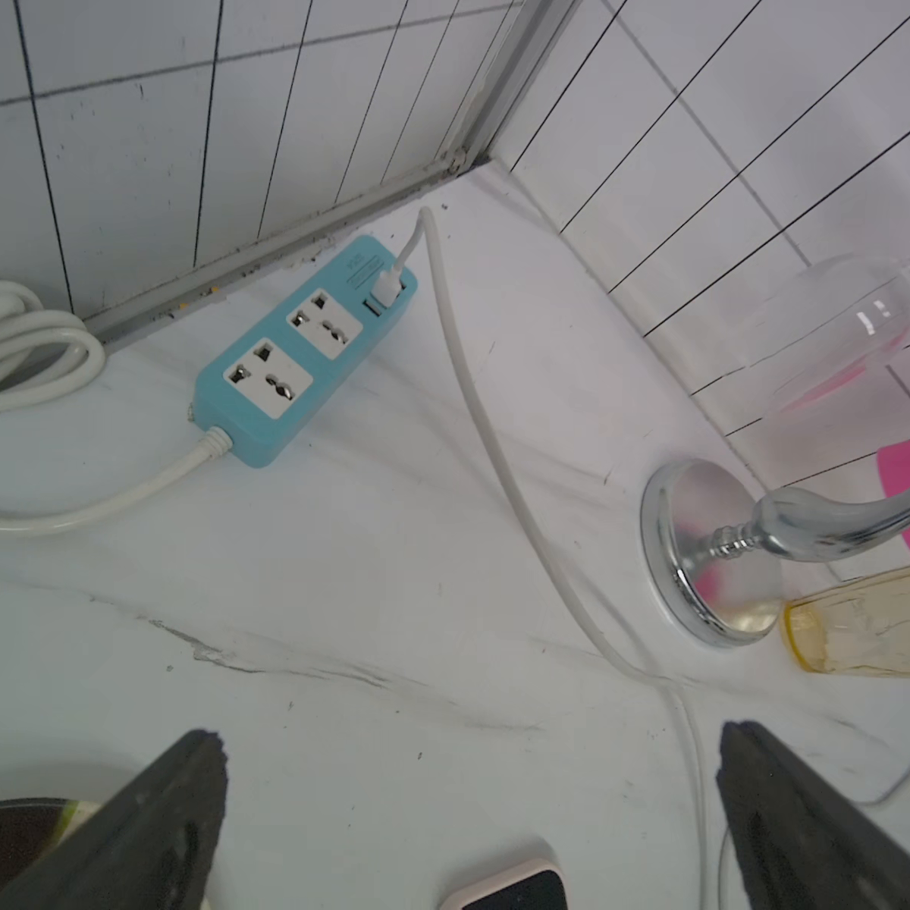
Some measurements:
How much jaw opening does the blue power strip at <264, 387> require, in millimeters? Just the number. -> 52
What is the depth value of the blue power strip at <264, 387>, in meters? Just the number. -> 0.261
